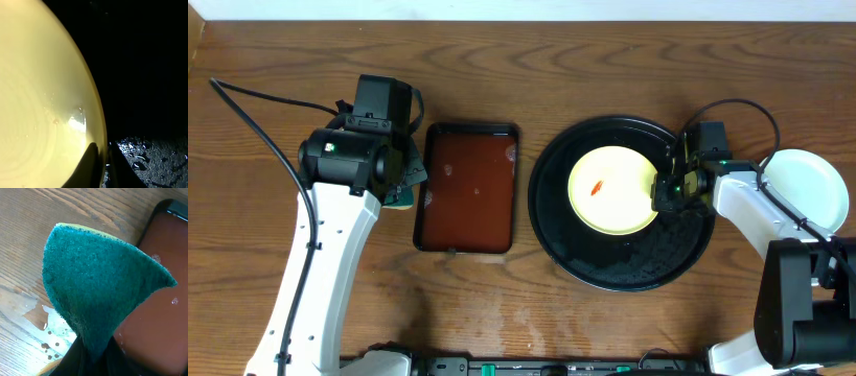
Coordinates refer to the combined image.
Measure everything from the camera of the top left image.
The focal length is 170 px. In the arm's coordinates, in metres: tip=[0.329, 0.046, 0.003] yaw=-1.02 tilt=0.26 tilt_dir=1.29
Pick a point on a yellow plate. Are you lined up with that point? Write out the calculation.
Yellow plate: pixel (11, 104)
Where the gripper would land: (102, 142)
Error right in the picture ~ -0.063 m
Error up in the picture ~ 0.022 m
Picture right, in the arm's axes = (cos(yaw), sin(yaw)) = (cos(-1.02), sin(-1.02)) = (0.523, -0.852)
Picture up, in the arm's axes = (-sin(yaw), cos(yaw)) = (0.852, 0.523)
Move = error right * picture right + error up * picture up = -0.063 * (0.523, -0.852) + 0.022 * (0.852, 0.523) = (-0.014, 0.065) m
Goal = tip + move = (0.329, 0.046) + (-0.014, 0.065) = (0.315, 0.111) m
Length of the move = sqrt((-0.014)**2 + 0.065**2) = 0.066 m
Lined up (within 0.02 m)? 0.066 >= 0.02, so no
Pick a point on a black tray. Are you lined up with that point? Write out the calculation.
Black tray: pixel (184, 78)
Where the gripper would land: (102, 142)
Error right in the picture ~ 0.043 m
Error up in the picture ~ 0.044 m
Picture right, in the arm's axes = (cos(yaw), sin(yaw)) = (cos(-1.02), sin(-1.02)) = (0.523, -0.852)
Picture up, in the arm's axes = (-sin(yaw), cos(yaw)) = (0.852, 0.523)
Move = error right * picture right + error up * picture up = 0.043 * (0.523, -0.852) + 0.044 * (0.852, 0.523) = (0.060, -0.014) m
Goal = tip + move = (0.329, 0.046) + (0.060, -0.014) = (0.389, 0.032) m
Length of the move = sqrt(0.060**2 + (-0.014)**2) = 0.062 m
Lined up (within 0.02 m)? 0.062 >= 0.02, so no
